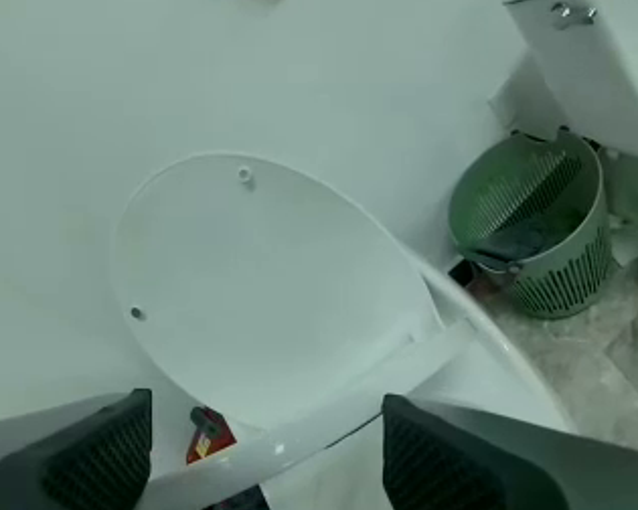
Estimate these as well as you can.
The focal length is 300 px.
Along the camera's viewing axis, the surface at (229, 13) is 18.6 inches out.
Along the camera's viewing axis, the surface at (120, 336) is 31.0 inches out.
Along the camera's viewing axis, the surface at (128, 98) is 19.8 inches out.
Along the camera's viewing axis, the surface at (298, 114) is 23.5 inches out.
